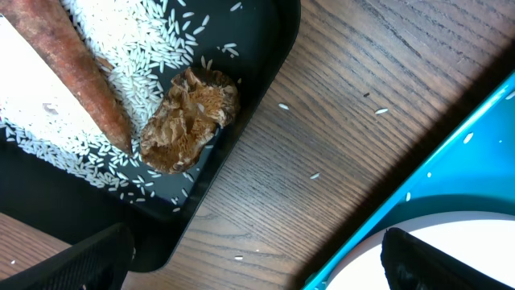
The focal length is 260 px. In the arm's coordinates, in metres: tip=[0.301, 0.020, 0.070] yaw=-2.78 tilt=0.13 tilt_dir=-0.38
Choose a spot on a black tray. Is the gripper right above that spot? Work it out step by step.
Black tray: pixel (51, 200)
Spot straight below the gripper: (268, 154)
Error right in the image ≈ -0.144 m
Error up in the image ≈ -0.031 m
Image right, in the arm's axes = (cos(yaw), sin(yaw)) = (cos(-2.78), sin(-2.78)) = (-0.935, -0.354)
Image up, in the arm's axes = (-sin(yaw), cos(yaw)) = (0.354, -0.935)
Move = error right × image right + error up × image up = -0.144 × (-0.935, -0.354) + (-0.031) × (0.354, -0.935) = (0.124, 0.080) m
New position = tip + move = (0.301, 0.020) + (0.124, 0.080) = (0.425, 0.100) m
Length of the move = √(0.124² + 0.080²) = 0.148 m
Lined up (within 0.02 m)? 0.148 ≥ 0.02, so no
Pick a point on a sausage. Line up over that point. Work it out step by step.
Sausage: pixel (38, 18)
Spot straight below the gripper: (268, 154)
Error right in the image ≈ -0.113 m
Error up in the image ≈ 0.077 m
Image right, in the arm's axes = (cos(yaw), sin(yaw)) = (cos(-2.78), sin(-2.78)) = (-0.935, -0.354)
Image up, in the arm's axes = (-sin(yaw), cos(yaw)) = (0.354, -0.935)
Move = error right × image right + error up × image up = -0.113 × (-0.935, -0.354) + 0.077 × (0.354, -0.935) = (0.133, -0.032) m
New position = tip + move = (0.301, 0.020) + (0.133, -0.032) = (0.434, -0.012) m
Length of the move = √(0.133² + (-0.032)²) = 0.137 m
Lined up already (within 0.02 m)? 0.137 ≥ 0.02, so no
